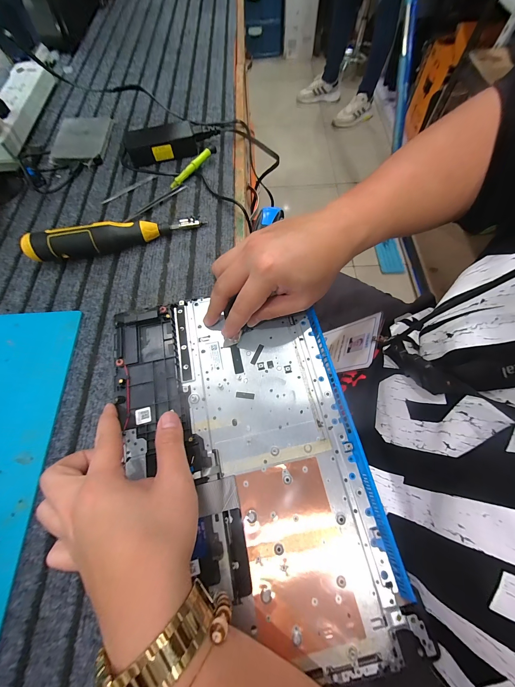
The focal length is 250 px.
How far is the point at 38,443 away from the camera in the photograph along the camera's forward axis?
26.0cm

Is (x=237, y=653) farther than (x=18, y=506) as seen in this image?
No

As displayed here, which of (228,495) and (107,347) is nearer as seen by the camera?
(228,495)

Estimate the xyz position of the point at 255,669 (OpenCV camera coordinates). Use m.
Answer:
(-0.001, 0.201, 0.156)

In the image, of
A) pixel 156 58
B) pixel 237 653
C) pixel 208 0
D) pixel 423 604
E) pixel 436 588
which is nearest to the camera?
pixel 237 653

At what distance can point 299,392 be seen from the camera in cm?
26.7

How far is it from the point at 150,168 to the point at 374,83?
2.039 m

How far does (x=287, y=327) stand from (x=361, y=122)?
215.9cm

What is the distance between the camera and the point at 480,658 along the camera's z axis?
15.8 cm

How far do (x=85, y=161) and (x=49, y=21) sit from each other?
1.615 ft

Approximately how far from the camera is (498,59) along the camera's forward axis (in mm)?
826

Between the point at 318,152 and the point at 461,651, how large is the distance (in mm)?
2000

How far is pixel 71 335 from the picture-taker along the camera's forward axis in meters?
0.306

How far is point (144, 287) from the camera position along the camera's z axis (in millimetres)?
329

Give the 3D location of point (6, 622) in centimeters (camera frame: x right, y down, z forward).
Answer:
(-20.8, 23.1, 20.9)

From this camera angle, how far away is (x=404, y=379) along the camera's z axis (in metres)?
0.280

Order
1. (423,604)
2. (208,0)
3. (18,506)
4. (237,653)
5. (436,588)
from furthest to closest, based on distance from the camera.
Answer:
1. (208,0)
2. (18,506)
3. (423,604)
4. (436,588)
5. (237,653)

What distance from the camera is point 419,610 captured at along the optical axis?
19.9 centimetres

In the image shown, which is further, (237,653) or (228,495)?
(228,495)

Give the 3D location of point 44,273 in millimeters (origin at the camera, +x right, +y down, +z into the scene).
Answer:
(-293, -96, 347)

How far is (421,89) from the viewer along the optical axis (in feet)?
4.656

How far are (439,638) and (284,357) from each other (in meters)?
0.249

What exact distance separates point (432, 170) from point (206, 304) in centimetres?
26.9
